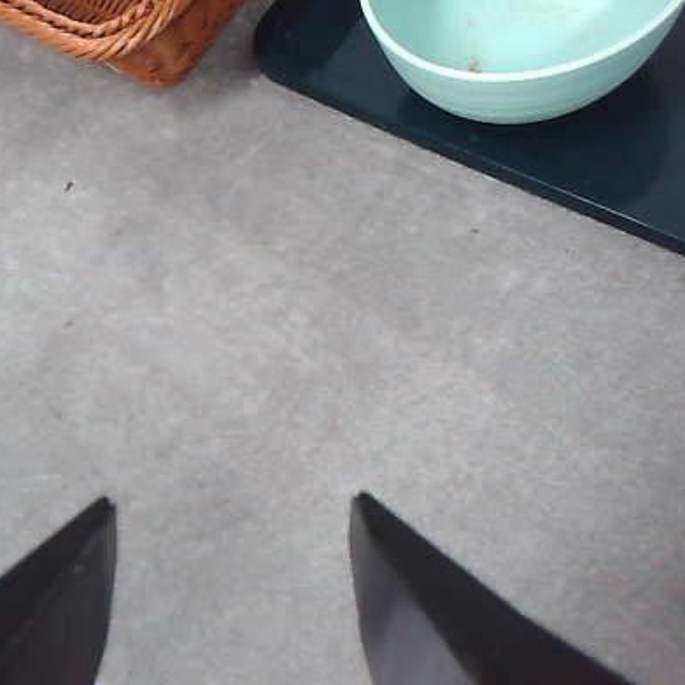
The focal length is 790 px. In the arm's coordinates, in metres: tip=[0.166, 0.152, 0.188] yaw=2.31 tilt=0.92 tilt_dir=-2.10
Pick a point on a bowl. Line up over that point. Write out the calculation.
Bowl: at (514, 18)
Going straight down, the gripper lands at: (409, 651)
Error right in the picture ≈ 0.073 m
Error up in the picture ≈ 0.253 m
Picture right, in the arm's axes = (cos(yaw), sin(yaw)) = (cos(2.31), sin(2.31)) = (-0.674, 0.739)
Picture up, in the arm's axes = (-sin(yaw), cos(yaw)) = (-0.739, -0.674)
Move = error right × picture right + error up × picture up = 0.073 × (-0.674, 0.739) + 0.253 × (-0.739, -0.674) = (-0.236, -0.117) m
New position = tip + move = (0.166, 0.152) + (-0.236, -0.117) = (-0.070, 0.035) m
Distance to move = √((-0.236)² + (-0.117)²) = 0.263 m
Already lined up (within 0.02 m)? 0.263 ≥ 0.02, so no
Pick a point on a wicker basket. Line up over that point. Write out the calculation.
Wicker basket: at (132, 20)
Going straight down, the gripper lands at: (409, 651)
Error right in the picture ≈ -0.081 m
Error up in the picture ≈ 0.245 m
Picture right, in the arm's axes = (cos(yaw), sin(yaw)) = (cos(2.31), sin(2.31)) = (-0.674, 0.739)
Picture up, in the arm's axes = (-sin(yaw), cos(yaw)) = (-0.739, -0.674)
Move = error right × picture right + error up × picture up = -0.081 × (-0.674, 0.739) + 0.245 × (-0.739, -0.674) = (-0.126, -0.225) m
New position = tip + move = (0.166, 0.152) + (-0.126, -0.225) = (0.040, -0.073) m
Distance to move = √((-0.126)² + (-0.225)²) = 0.258 m
Already lined up (within 0.02 m)? 0.258 ≥ 0.02, so no
